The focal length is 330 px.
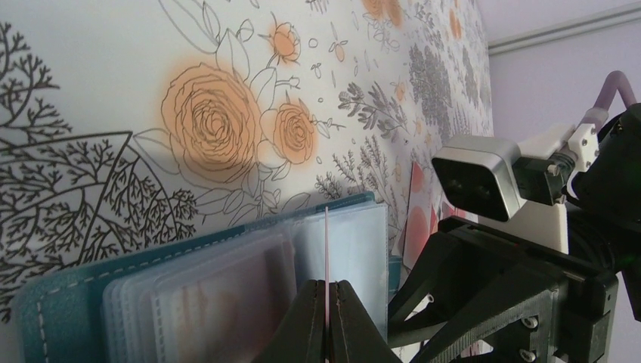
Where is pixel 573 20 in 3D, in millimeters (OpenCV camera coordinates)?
(543, -346, 699)

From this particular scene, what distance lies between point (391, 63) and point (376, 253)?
0.151 m

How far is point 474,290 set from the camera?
206mm

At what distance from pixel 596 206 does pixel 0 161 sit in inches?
10.79

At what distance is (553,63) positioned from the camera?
29.03 inches

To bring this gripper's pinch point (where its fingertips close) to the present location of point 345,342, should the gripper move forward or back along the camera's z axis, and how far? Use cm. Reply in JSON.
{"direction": "back", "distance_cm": 3.4}

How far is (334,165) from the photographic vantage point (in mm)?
168

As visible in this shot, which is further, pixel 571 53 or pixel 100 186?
pixel 571 53

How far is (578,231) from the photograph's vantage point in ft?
0.666

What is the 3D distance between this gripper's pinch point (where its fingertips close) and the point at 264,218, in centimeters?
4.1

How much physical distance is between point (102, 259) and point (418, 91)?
0.904 feet

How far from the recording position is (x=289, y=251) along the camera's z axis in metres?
0.121

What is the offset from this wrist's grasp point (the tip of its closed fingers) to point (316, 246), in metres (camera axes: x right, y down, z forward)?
(-0.004, -0.008, 0.033)

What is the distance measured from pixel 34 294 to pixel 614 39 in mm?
968

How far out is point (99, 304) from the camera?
7.1cm

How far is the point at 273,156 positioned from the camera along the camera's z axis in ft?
0.428

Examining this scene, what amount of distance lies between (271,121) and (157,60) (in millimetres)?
48

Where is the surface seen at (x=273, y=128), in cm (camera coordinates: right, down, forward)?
(-2.0, -2.1, 13.1)

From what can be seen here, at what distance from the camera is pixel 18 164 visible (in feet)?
0.217

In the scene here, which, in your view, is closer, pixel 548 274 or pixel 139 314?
pixel 139 314

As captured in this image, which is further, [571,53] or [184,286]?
[571,53]

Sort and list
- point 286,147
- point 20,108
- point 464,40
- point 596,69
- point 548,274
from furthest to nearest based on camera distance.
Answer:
1. point 596,69
2. point 464,40
3. point 548,274
4. point 286,147
5. point 20,108

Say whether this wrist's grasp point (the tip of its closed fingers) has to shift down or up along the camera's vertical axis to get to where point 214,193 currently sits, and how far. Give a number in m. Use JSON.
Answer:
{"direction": "up", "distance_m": 0.030}

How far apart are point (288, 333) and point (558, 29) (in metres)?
0.924

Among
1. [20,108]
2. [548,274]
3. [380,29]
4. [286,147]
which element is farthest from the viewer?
[380,29]

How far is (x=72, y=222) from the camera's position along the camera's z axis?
0.240ft

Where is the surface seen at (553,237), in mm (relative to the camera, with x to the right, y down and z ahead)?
(127, 31, 177)
